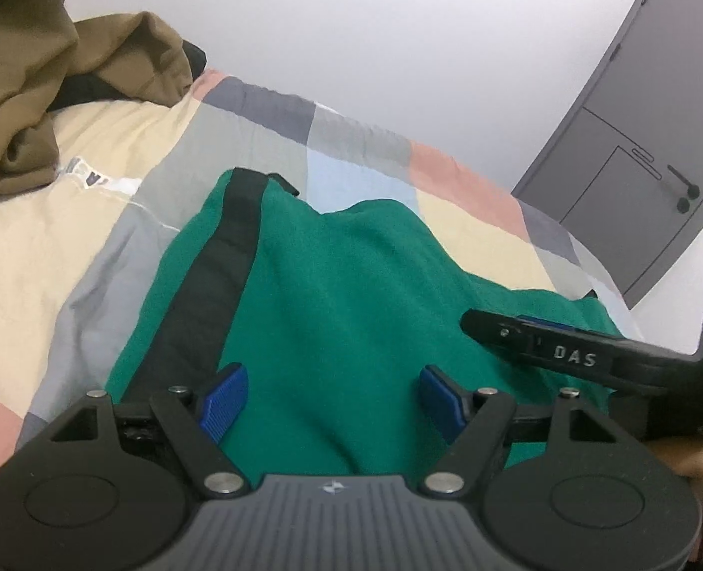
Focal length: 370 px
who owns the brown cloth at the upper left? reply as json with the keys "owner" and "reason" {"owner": null, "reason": "can't tell who owns it from a photo"}
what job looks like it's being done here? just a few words handling or folding cloth on a bed
Okay, the spot at pixel [393, 78] versus the spot at pixel [291, 141]: which one's closer to the camera? the spot at pixel [291, 141]
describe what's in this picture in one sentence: a black gripper with blue pads is in front of a green piece of fabric with a black stripe, lying on a multicoloured patchwork bedcover, with a brown cloth off to the left and a grey door behind.
Taking 24 inches as the threshold, is the patchwork bedcover at [86, 210] beyond it from the camera? no
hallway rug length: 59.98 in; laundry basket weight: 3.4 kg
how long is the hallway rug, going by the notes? the hallway rug is 59.98 in long.
